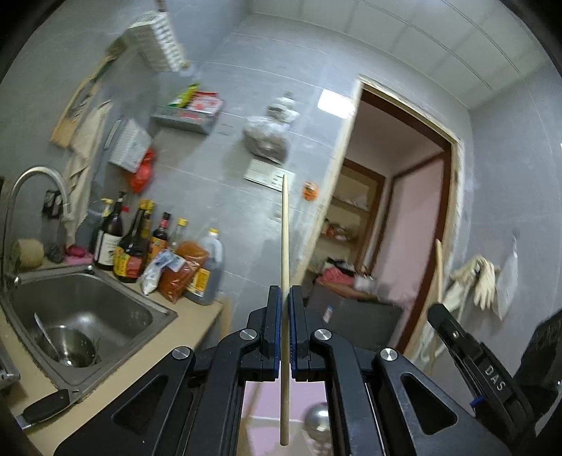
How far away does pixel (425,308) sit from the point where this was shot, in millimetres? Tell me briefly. The range from the camera to pixel (425,308) is 874 mm.
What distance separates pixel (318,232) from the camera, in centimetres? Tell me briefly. Pixel (318,232) is at a depth of 81.3 cm.
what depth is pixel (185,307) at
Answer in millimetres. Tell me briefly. Relative to the camera, pixel (185,307) sits at a depth of 583 mm.
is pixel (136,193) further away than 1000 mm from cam nope
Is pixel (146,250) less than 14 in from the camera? nope
